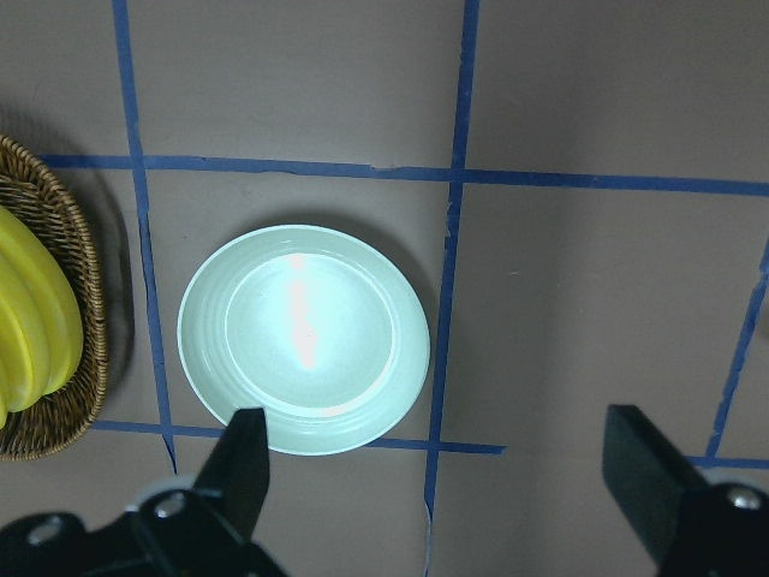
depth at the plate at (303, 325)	45.0 cm
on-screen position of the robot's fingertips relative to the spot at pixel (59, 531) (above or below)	above
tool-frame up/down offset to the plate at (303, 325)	5.1 cm down
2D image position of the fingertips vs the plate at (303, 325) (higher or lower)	lower
